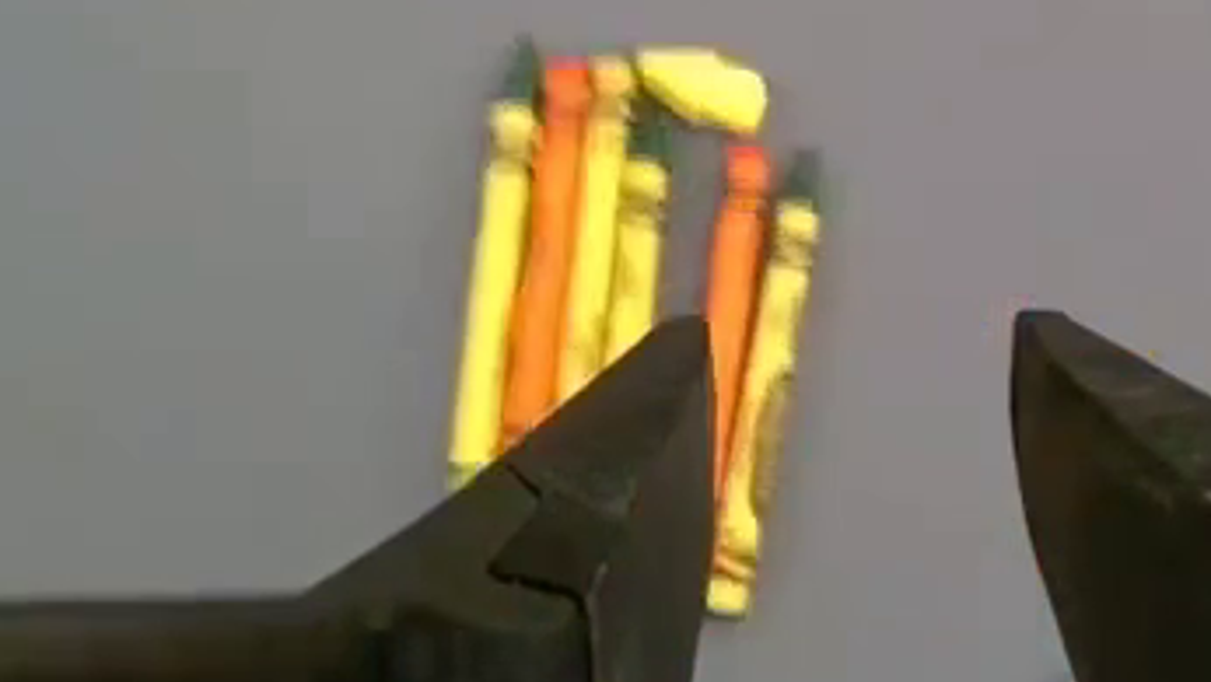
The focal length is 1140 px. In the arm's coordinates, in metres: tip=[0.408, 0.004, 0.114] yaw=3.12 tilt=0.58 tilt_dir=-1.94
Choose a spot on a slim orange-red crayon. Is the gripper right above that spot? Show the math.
Slim orange-red crayon: at (565, 96)
Going straight down, the gripper lands at: (673, 394)
Gap right in the picture ≈ -0.024 m
Gap up in the picture ≈ 0.056 m
Picture right, in the arm's axes = (cos(yaw), sin(yaw)) = (cos(3.12), sin(3.12)) = (-1.000, 0.022)
Picture up, in the arm's axes = (-sin(yaw), cos(yaw)) = (-0.022, -1.000)
Move = gap right × picture right + gap up × picture up = -0.024 × (-1.000, 0.022) + 0.056 × (-0.022, -1.000) = (0.023, -0.057) m
Goal = tip + move = (0.408, 0.004) + (0.023, -0.057) = (0.431, -0.053) m
Distance to move = √(0.023² + (-0.057)²) = 0.061 m
Lined up (within 0.02 m)? 0.061 ≥ 0.02, so no
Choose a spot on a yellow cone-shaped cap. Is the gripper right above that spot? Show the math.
Yellow cone-shaped cap: at (705, 85)
Going straight down, the gripper lands at: (673, 394)
Gap right in the picture ≈ 0.004 m
Gap up in the picture ≈ 0.060 m
Picture right, in the arm's axes = (cos(yaw), sin(yaw)) = (cos(3.12), sin(3.12)) = (-1.000, 0.022)
Picture up, in the arm's axes = (-sin(yaw), cos(yaw)) = (-0.022, -1.000)
Move = gap right × picture right + gap up × picture up = 0.004 × (-1.000, 0.022) + 0.060 × (-0.022, -1.000) = (-0.005, -0.060) m
Goal = tip + move = (0.408, 0.004) + (-0.005, -0.060) = (0.403, -0.056) m
Distance to move = √((-0.005)² + (-0.060)²) = 0.060 m
Lined up (within 0.02 m)? 0.060 ≥ 0.02, so no
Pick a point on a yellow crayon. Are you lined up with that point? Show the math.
Yellow crayon: at (761, 424)
Going straight down, the gripper lands at: (673, 394)
Gap right in the picture ≈ 0.017 m
Gap up in the picture ≈ -0.006 m
Picture right, in the arm's axes = (cos(yaw), sin(yaw)) = (cos(3.12), sin(3.12)) = (-1.000, 0.022)
Picture up, in the arm's axes = (-sin(yaw), cos(yaw)) = (-0.022, -1.000)
Move = gap right × picture right + gap up × picture up = 0.017 × (-1.000, 0.022) + (-0.006) × (-0.022, -1.000) = (-0.017, 0.006) m
Goal = tip + move = (0.408, 0.004) + (-0.017, 0.006) = (0.391, 0.010) m
Distance to move = √((-0.017)² + 0.006²) = 0.018 m
Lined up (within 0.02 m)? 0.018 < 0.02, so yes
